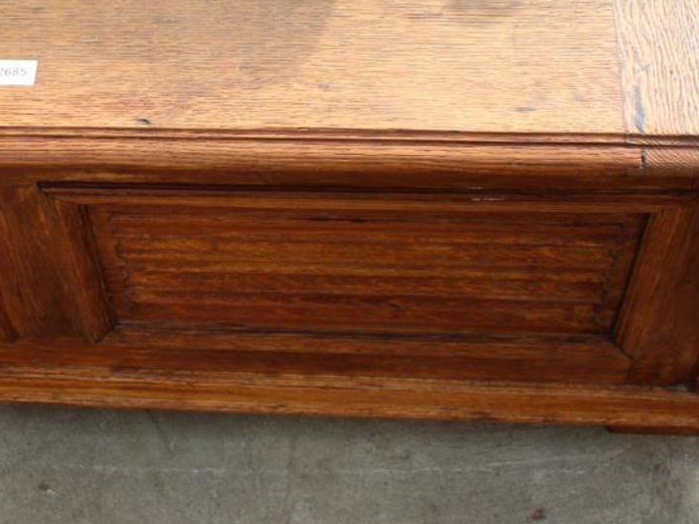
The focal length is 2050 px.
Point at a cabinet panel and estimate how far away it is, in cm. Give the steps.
Pixel: (357, 261)
Edge pixels: (97, 255), (629, 272)
Size in pixels = √((629 - 97)² + (272 - 255)²) = 532 px
Real size ≈ 42.9 cm
Depth = focal length × real size / size in pixels = 2050 × 42.9 / 532 = 165.3 cm
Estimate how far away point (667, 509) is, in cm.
182.1
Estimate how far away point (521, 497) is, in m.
1.841
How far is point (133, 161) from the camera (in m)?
1.524
